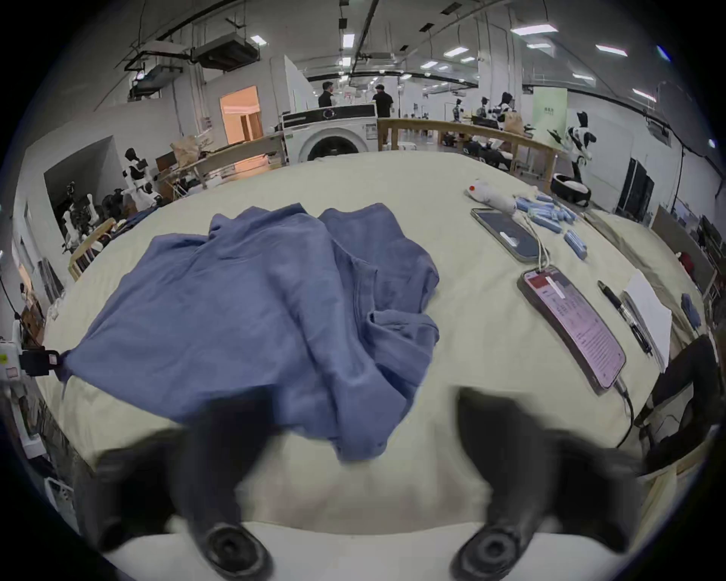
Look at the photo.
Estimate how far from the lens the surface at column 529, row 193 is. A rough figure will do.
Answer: 45 cm
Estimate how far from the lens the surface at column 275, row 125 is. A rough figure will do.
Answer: 435 cm
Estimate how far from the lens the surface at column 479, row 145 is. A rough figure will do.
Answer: 341 cm
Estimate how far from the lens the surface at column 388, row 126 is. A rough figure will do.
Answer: 109 cm
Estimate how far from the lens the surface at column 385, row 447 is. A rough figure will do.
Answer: 11 cm
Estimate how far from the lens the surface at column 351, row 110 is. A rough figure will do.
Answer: 100 cm
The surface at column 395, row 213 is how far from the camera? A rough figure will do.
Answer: 33 cm
